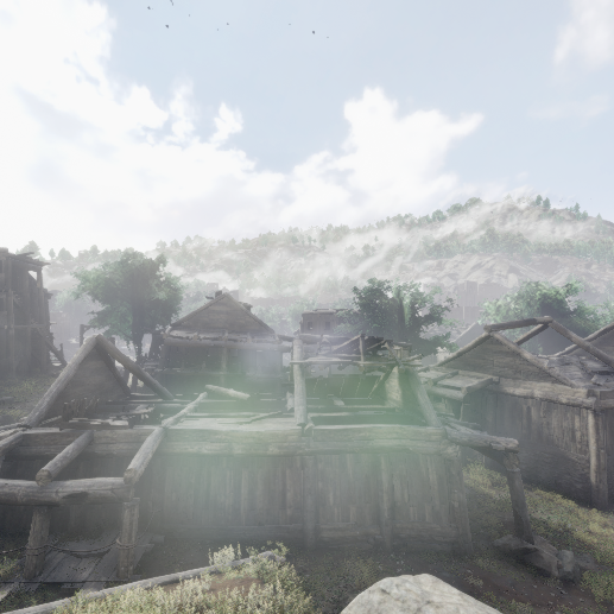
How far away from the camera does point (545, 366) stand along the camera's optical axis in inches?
737

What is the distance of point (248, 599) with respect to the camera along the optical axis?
15.2ft

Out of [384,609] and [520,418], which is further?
[520,418]

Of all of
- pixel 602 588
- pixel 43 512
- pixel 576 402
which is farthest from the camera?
pixel 576 402

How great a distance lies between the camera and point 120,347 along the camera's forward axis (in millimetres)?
73489

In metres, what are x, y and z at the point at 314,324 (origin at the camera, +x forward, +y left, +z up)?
(40.24, -0.68, -1.98)

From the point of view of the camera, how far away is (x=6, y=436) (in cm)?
1190

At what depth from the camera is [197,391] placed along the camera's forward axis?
3006 centimetres

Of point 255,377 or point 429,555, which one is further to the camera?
point 255,377

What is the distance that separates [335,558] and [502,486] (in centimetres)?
1074

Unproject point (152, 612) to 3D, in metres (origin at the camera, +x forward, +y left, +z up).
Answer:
(4.44, 1.86, -3.68)

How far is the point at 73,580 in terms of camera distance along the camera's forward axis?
30.0 ft

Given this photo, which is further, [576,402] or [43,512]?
[576,402]

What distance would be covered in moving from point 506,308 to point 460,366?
2255 cm

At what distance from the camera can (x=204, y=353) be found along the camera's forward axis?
30561 millimetres

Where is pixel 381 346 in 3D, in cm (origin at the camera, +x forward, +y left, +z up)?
(1597, -309, -167)

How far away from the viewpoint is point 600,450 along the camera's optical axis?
16.7 m

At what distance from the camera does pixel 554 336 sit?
38551 millimetres

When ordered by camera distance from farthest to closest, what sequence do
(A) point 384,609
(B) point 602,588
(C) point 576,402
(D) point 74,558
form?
1. (C) point 576,402
2. (B) point 602,588
3. (D) point 74,558
4. (A) point 384,609

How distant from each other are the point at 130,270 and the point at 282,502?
34116 mm

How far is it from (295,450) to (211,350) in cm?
3433

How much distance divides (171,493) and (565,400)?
17294 millimetres

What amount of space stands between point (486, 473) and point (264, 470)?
12.2 meters
